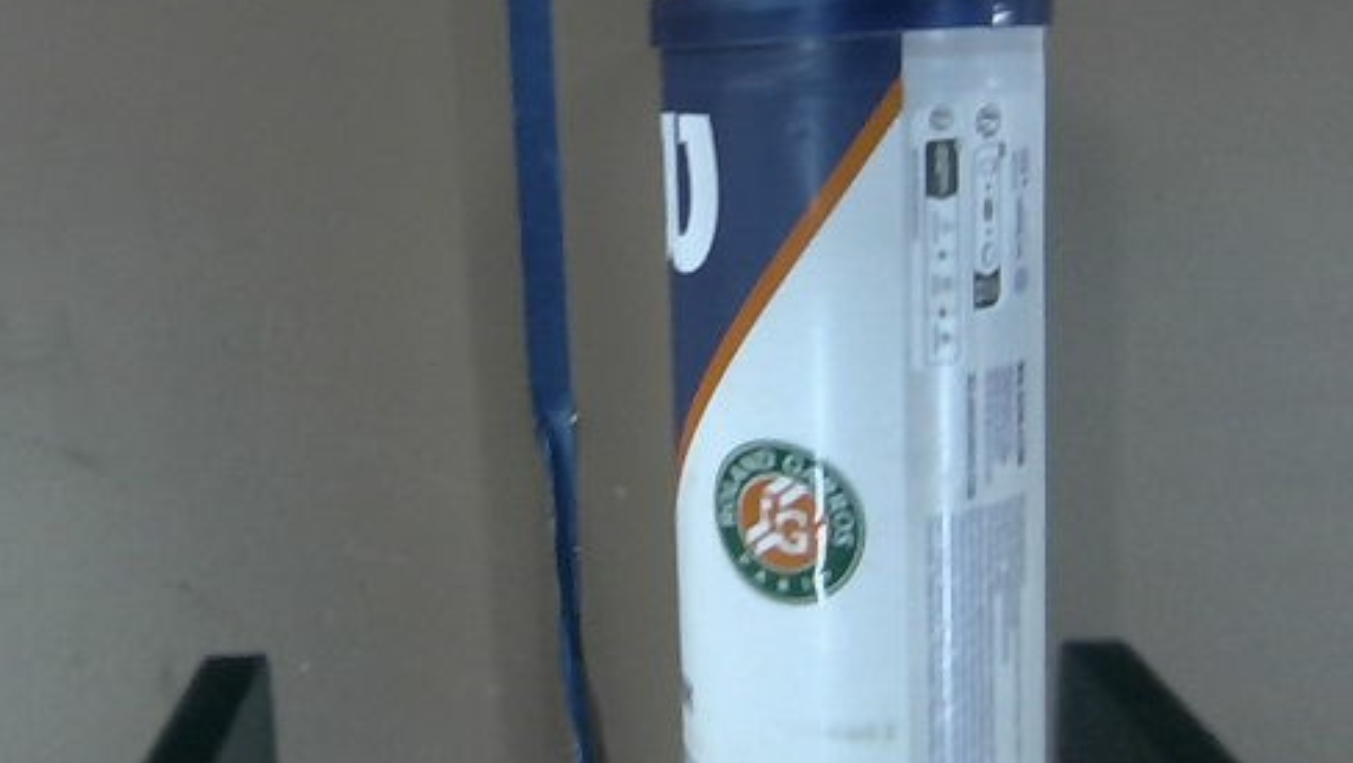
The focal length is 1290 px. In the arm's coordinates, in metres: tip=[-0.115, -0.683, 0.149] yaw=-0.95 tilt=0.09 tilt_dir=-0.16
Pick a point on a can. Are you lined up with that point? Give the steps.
Can: pixel (852, 126)
Spot straight below the gripper: (580, 439)
Gap right in the picture ≈ 0.044 m
Gap up in the picture ≈ 0.070 m
Picture right, in the arm's axes = (cos(yaw), sin(yaw)) = (cos(-0.95), sin(-0.95)) = (0.582, -0.813)
Picture up, in the arm's axes = (-sin(yaw), cos(yaw)) = (0.813, 0.582)
Move = gap right × picture right + gap up × picture up = 0.044 × (0.582, -0.813) + 0.070 × (0.813, 0.582) = (0.083, 0.005) m
Target = tip + move = (-0.115, -0.683) + (0.083, 0.005) = (-0.032, -0.678) m
Length of the move = √(0.083² + 0.005²) = 0.083 m
Lined up (within 0.02 m)? 0.083 ≥ 0.02, so no
